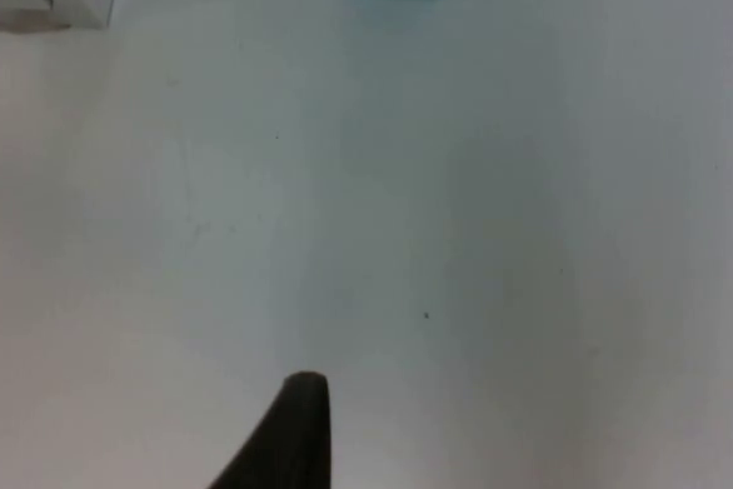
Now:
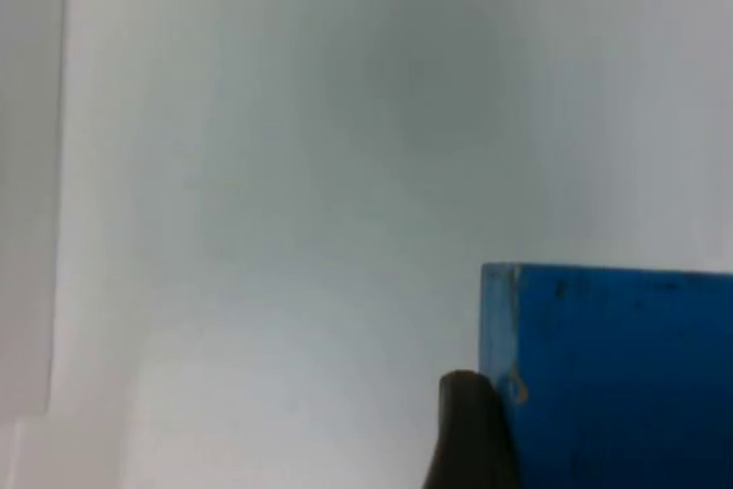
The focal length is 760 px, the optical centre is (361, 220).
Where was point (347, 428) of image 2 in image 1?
[320, 46]
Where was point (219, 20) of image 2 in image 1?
out of view
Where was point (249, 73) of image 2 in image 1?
out of view
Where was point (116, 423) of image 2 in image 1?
[156, 36]
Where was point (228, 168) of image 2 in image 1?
out of view
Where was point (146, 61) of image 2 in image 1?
out of view
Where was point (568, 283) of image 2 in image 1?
moved
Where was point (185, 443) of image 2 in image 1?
[204, 51]
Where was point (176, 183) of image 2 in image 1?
out of view
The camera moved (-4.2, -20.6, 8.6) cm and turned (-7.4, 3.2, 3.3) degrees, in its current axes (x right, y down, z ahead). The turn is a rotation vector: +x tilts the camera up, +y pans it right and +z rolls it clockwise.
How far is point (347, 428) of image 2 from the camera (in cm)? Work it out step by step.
In image 1: (320, 46)
Lens distortion: small
Corrected for the turn = (320, 46) rotated by (7.4, -3.2, -3.3) degrees = (261, -58)
Shift in y = -58 - 428 = -486 px
Pixels from centre = -58 - 220 = -278 px
Depth = (focal length · move down - pixels from centre · move ahead) / shift = (760 · (-20.6) - (-278) · 8.6) / (-486) = (-15656 - (-2390.8)) / (-486) = -13265.2 / (-486) = 27.3 cm
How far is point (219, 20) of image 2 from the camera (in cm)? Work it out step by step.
In image 1: out of view, so can't triangulate
Depth ≈ 28.9 cm
